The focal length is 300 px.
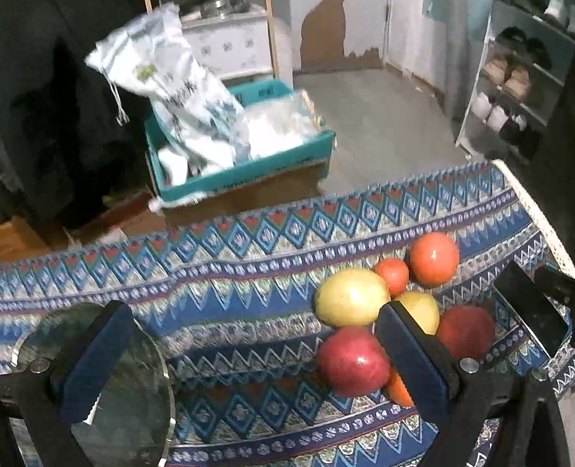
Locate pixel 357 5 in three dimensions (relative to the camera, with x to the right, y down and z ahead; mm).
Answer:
(442, -1272, 1257)

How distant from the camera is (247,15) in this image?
1.757ft

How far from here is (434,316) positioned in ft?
0.88

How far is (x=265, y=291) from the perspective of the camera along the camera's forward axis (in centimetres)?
33.4

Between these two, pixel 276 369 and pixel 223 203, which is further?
pixel 223 203

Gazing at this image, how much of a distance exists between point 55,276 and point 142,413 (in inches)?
9.50

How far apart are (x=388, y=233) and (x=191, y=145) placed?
1.253 feet

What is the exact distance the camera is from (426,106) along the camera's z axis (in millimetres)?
1332

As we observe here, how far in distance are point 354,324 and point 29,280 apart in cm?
46.0

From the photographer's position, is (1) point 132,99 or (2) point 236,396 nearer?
(2) point 236,396

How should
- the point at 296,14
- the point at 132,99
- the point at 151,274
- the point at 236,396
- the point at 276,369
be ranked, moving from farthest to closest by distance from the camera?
the point at 296,14, the point at 132,99, the point at 151,274, the point at 276,369, the point at 236,396

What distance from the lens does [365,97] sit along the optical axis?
4.449 ft

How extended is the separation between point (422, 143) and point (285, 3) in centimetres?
78.7

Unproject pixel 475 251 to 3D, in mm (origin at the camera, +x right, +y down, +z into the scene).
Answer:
(284, 30, 377)

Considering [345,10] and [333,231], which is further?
[345,10]

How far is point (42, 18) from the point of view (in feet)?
0.86

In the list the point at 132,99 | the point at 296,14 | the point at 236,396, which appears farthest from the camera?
the point at 296,14

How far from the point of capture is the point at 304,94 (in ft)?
1.56

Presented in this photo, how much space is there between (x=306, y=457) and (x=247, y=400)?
0.08 m

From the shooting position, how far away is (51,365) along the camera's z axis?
2.26 inches

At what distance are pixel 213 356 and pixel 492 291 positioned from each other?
1.222 feet

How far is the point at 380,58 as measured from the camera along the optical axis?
62.24 inches

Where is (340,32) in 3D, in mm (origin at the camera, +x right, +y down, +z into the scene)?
(338, -1138, 1384)
